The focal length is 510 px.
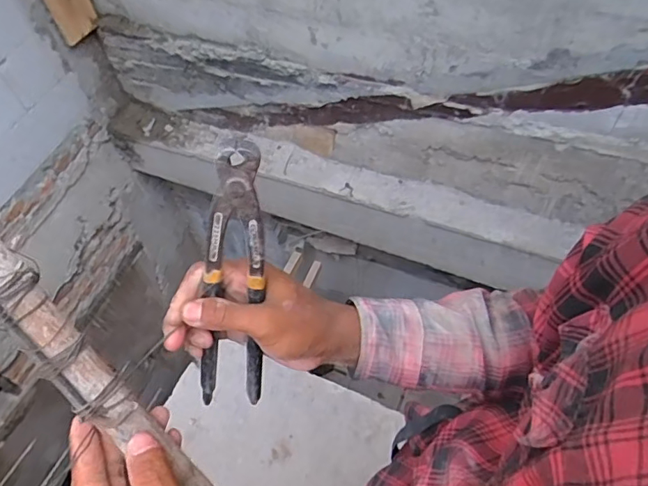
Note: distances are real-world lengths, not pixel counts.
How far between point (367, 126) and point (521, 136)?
1.971 feet

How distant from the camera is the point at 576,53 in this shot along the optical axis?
4.899ft

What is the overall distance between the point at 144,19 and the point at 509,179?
167.5 cm

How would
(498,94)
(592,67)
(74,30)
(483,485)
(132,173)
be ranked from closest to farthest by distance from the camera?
(483,485)
(592,67)
(498,94)
(74,30)
(132,173)

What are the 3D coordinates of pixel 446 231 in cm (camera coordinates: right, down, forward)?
(50.8, -4.8, 210.8)

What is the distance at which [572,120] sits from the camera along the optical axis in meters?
1.67

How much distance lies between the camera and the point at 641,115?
157.1 cm

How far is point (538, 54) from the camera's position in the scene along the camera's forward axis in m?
1.54

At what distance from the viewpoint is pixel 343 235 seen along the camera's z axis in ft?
7.99

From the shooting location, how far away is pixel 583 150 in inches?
68.81

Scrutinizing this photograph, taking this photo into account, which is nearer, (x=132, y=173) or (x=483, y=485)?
(x=483, y=485)

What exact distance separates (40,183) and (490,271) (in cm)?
202.0

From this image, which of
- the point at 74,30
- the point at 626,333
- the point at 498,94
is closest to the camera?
the point at 626,333

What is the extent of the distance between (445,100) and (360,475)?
4.170ft

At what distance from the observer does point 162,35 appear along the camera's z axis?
7.220 feet

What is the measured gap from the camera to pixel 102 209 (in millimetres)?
2647

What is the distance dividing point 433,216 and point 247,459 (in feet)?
3.88

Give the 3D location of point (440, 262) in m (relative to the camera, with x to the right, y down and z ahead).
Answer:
(0.536, 0.088, 2.328)

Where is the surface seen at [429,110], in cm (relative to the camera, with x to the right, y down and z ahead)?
(38.6, -48.6, 185.6)

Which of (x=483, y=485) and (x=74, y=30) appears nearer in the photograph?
(x=483, y=485)

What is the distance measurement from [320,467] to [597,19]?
1482mm

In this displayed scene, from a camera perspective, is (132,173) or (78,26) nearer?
(78,26)

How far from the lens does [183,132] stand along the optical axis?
8.208 ft
